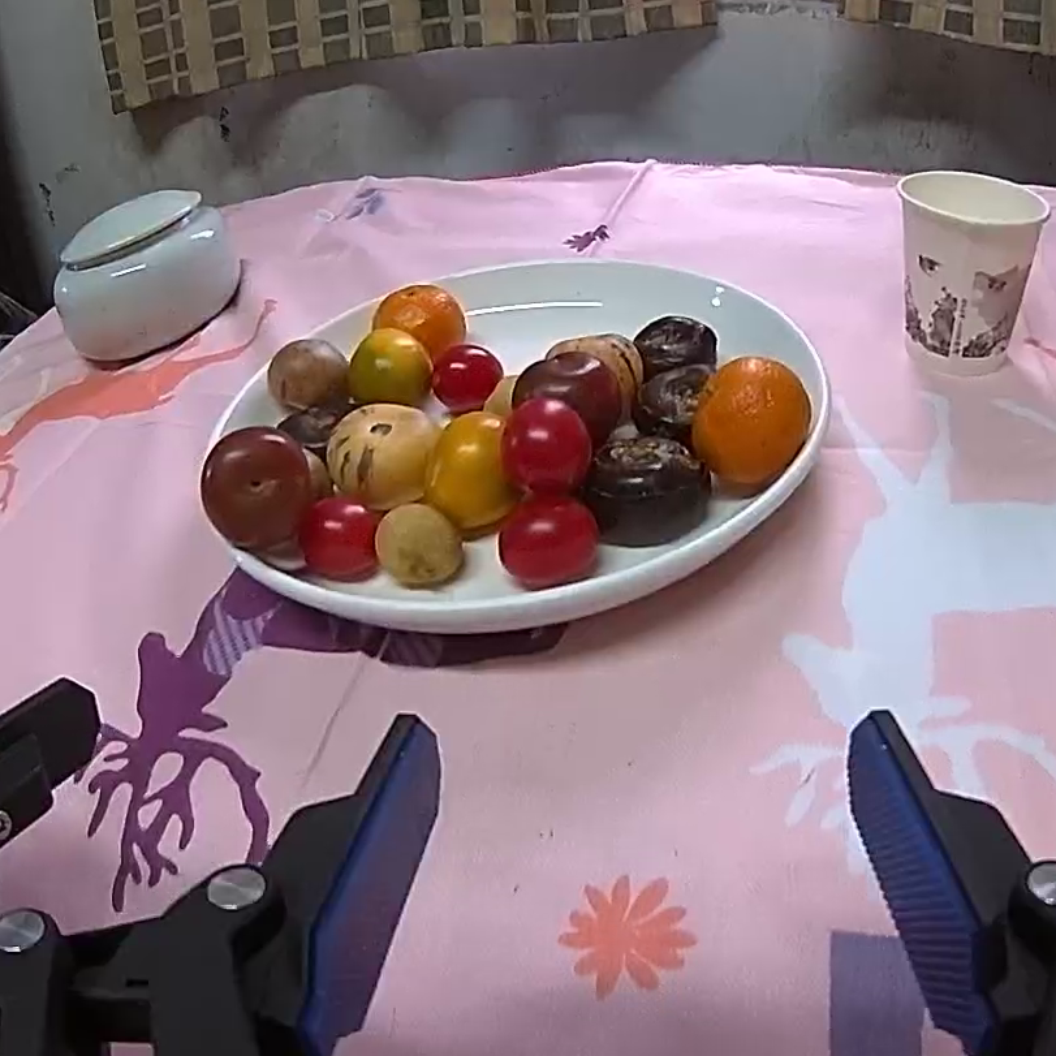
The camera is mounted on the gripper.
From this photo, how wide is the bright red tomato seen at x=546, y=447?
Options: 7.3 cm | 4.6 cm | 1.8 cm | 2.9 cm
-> 2.9 cm
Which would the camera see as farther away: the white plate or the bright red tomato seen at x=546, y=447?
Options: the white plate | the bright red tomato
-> the white plate
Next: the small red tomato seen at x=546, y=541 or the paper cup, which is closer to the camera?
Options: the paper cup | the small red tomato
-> the small red tomato
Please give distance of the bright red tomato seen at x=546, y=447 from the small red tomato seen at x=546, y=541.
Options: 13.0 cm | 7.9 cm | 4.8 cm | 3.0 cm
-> 3.0 cm
